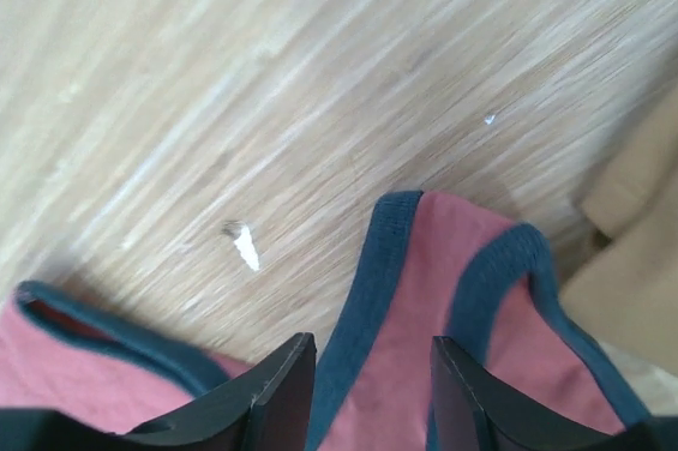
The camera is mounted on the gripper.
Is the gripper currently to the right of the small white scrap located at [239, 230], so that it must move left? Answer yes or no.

yes

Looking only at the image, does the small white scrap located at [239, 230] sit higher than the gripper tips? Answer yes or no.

yes

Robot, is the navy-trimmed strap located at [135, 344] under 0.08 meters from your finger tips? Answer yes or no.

no

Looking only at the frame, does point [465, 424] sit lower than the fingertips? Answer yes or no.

yes

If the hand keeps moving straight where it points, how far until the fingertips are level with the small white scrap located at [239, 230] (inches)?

2.8

